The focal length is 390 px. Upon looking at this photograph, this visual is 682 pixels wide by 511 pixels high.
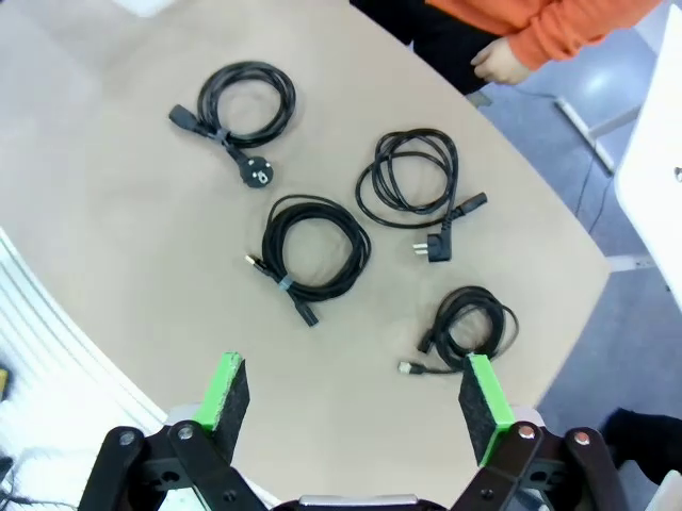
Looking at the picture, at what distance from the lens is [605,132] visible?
1.505m

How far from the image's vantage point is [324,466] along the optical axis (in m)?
0.447

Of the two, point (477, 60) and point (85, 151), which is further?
point (477, 60)

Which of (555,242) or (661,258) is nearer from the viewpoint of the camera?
(555,242)

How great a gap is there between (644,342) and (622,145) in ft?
3.576

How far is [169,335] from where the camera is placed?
1.402 feet

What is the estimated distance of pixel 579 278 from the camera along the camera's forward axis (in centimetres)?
53.7

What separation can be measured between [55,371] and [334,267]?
0.510 m

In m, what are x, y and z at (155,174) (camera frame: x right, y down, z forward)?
(-0.233, -0.113, 0.438)

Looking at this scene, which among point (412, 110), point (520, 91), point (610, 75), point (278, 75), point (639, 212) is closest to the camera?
point (278, 75)

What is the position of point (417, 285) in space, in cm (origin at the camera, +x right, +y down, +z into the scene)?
(9.6, 2.7, 48.6)

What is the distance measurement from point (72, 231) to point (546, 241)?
663 mm

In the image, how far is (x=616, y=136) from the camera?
166.6 centimetres

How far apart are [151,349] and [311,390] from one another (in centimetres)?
20.1

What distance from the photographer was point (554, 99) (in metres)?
1.624

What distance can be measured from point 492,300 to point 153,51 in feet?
1.920

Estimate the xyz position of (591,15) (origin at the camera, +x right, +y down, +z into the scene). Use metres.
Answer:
(0.384, -0.382, 0.412)

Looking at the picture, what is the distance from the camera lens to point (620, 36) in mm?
1822

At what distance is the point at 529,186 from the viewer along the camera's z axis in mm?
530

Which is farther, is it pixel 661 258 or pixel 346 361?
pixel 661 258

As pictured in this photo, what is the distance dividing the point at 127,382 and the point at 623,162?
983 millimetres

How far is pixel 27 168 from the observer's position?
15.86 inches

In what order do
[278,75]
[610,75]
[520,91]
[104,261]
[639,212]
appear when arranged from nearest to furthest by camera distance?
[104,261]
[278,75]
[639,212]
[520,91]
[610,75]
